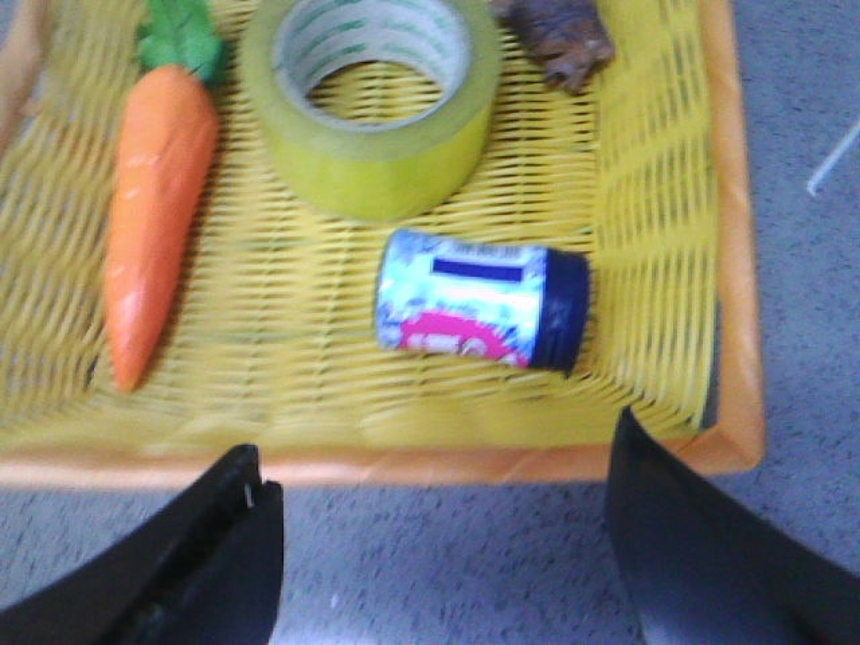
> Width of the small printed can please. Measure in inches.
About 1.7 in across.
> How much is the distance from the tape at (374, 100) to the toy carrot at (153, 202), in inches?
4.8 in
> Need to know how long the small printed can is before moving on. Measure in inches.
around 3.1 in
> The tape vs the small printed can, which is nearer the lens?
Closer: the small printed can
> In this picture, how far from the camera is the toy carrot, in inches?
Roughly 11.2 in from the viewpoint.
